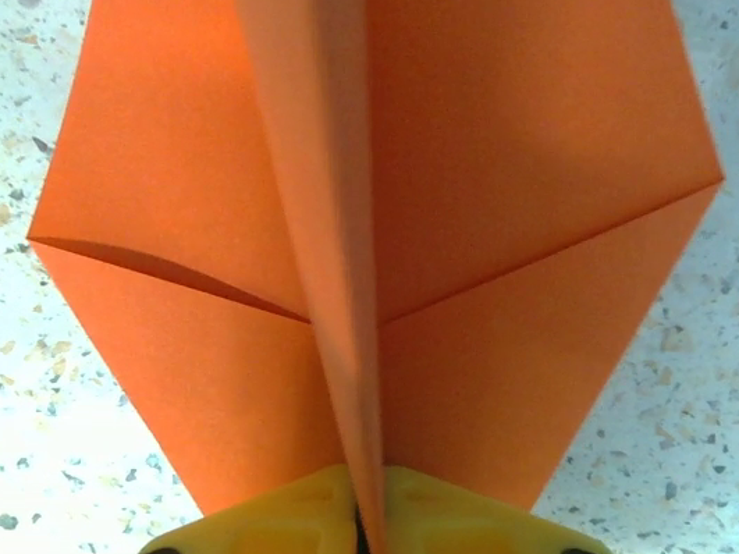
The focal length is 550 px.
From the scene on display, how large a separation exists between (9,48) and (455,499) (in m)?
0.094

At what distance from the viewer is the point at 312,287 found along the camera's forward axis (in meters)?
0.081

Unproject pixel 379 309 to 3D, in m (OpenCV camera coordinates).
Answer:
(0.001, 0.005, 0.082)

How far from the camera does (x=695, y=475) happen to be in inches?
3.65

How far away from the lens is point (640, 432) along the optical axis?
9.2 centimetres

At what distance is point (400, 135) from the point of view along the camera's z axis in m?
0.079

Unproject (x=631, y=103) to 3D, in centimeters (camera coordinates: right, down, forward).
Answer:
(3.7, -2.5, 7.9)

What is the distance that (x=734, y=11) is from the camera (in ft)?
0.265

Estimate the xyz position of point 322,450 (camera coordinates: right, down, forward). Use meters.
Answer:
(-0.008, 0.029, 0.089)

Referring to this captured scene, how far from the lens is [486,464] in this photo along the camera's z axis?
0.288 ft

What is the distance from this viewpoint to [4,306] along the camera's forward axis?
0.291ft

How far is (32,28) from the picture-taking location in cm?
8.2

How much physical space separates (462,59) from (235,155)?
0.036 m

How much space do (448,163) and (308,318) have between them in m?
0.032

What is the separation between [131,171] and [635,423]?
3.58 inches

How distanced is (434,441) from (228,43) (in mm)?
68

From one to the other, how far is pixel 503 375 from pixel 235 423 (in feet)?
0.144

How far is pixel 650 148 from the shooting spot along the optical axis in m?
0.080
